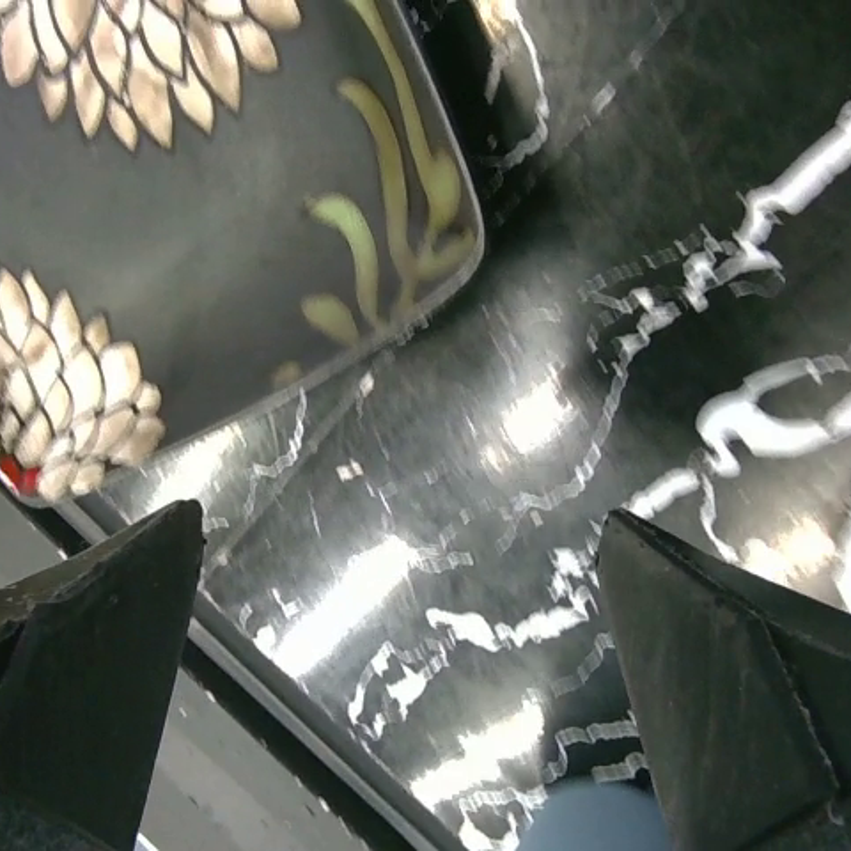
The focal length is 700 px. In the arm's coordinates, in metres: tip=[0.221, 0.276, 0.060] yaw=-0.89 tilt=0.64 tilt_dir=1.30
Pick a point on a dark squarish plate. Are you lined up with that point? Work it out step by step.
Dark squarish plate: pixel (137, 217)
Spot straight below the gripper: (467, 444)
Error right in the picture ≈ -0.103 m
Error up in the picture ≈ 0.059 m
Picture right, in the arm's axes = (cos(yaw), sin(yaw)) = (cos(-0.89), sin(-0.89)) = (0.629, -0.777)
Picture up, in the arm's axes = (-sin(yaw), cos(yaw)) = (0.777, 0.629)
Move = error right * picture right + error up * picture up = -0.103 * (0.629, -0.777) + 0.059 * (0.777, 0.629) = (-0.019, 0.117) m
New position = tip + move = (0.221, 0.276) + (-0.019, 0.117) = (0.202, 0.393) m
Length of the move = sqrt((-0.019)^2 + 0.117^2) = 0.119 m
Lined up (within 0.02 m)? 0.119 >= 0.02, so no
